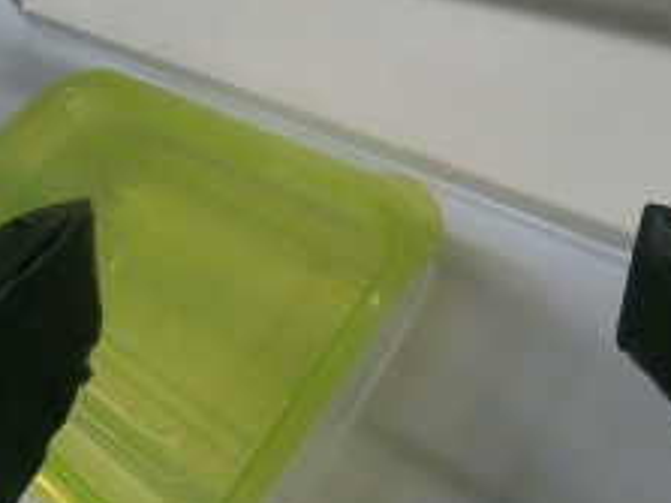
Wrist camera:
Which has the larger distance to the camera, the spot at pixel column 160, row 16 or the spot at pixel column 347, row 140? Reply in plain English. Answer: The spot at pixel column 160, row 16 is the farther one.
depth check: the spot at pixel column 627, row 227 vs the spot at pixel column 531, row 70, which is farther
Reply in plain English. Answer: It would be the spot at pixel column 531, row 70.
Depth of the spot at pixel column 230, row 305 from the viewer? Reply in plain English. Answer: 0.219 m, roughly.
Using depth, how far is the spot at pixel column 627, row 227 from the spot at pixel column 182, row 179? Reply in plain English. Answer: 0.155 m or so.
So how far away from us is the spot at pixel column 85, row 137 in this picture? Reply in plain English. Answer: Its depth is about 0.231 m.
